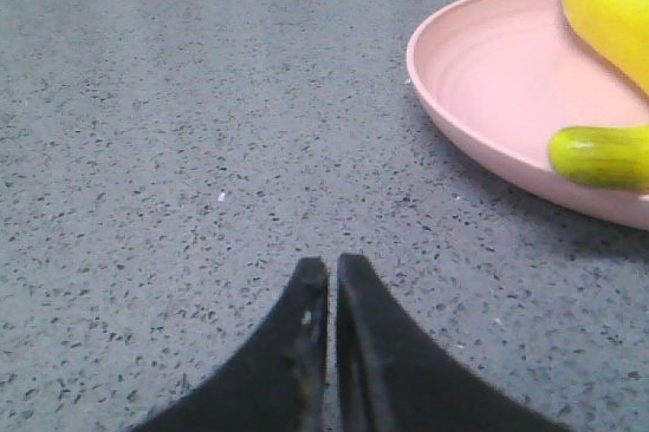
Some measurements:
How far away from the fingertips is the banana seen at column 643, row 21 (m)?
About 0.204 m straight-line.
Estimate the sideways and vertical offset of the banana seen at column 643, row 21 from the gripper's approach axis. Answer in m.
You'd move 0.133 m right and 0.040 m up.
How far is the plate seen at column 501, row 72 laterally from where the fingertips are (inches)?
3.5 in right, approximately.
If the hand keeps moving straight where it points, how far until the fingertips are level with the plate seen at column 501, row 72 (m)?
About 0.187 m.
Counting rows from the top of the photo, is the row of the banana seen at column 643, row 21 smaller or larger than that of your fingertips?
The row number is smaller for the banana seen at column 643, row 21.
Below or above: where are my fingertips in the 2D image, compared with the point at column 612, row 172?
The fingertips appear below the point at column 612, row 172 in the 2D image.
